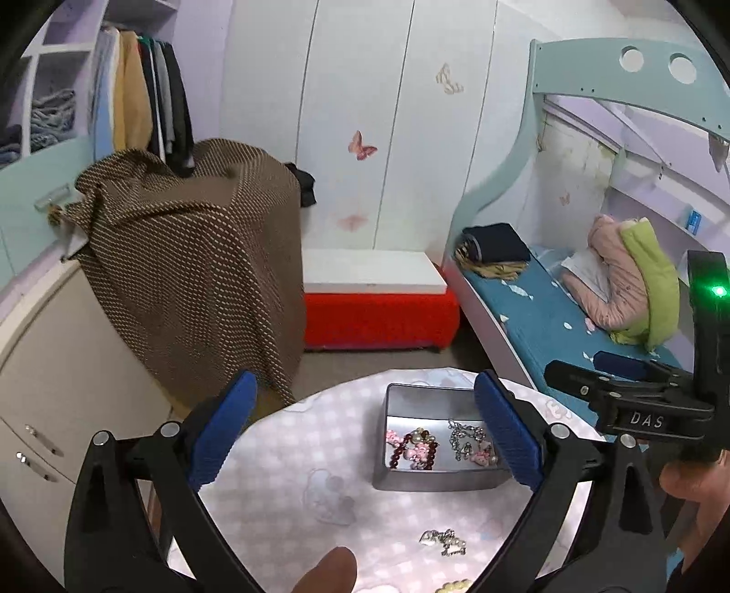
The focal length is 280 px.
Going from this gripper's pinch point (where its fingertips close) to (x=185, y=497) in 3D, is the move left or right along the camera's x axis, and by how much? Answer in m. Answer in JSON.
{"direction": "left", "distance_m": 0.041}

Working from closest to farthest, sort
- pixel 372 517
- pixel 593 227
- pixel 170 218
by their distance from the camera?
1. pixel 372 517
2. pixel 170 218
3. pixel 593 227

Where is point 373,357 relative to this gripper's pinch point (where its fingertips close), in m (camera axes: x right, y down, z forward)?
(0.037, 0.264, 1.160)

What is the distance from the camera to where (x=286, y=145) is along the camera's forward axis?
102.6 centimetres

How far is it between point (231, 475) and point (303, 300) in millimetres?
819

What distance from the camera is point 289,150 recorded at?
1042 millimetres

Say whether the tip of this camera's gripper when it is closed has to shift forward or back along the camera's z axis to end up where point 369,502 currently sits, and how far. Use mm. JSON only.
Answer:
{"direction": "forward", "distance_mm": 89}

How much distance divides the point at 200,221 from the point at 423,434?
0.493m

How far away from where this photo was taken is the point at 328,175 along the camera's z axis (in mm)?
1136

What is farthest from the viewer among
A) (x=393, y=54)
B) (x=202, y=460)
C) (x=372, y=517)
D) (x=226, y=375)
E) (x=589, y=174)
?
(x=589, y=174)

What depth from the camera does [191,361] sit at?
2.027ft

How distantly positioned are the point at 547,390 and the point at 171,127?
4.979 feet

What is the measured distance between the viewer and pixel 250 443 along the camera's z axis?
255 mm

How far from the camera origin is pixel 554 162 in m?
1.153

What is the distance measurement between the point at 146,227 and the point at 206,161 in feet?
1.706

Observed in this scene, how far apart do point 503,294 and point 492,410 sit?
1123mm

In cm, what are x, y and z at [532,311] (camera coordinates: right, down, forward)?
(68.3, 7.4, 100.0)

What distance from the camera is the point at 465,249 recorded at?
123.5 cm

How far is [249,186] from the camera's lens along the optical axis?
55.1cm

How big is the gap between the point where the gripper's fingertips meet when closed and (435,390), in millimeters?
166

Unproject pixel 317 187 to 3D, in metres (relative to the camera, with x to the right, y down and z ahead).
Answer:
(-0.210, -0.467, 1.158)

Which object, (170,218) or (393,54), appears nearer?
(170,218)

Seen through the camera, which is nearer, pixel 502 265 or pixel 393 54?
pixel 393 54

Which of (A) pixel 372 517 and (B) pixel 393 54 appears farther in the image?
(B) pixel 393 54

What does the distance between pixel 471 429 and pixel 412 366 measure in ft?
3.258

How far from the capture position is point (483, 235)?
1181 millimetres

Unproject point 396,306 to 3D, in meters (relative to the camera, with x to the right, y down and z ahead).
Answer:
(0.125, 0.053, 1.137)
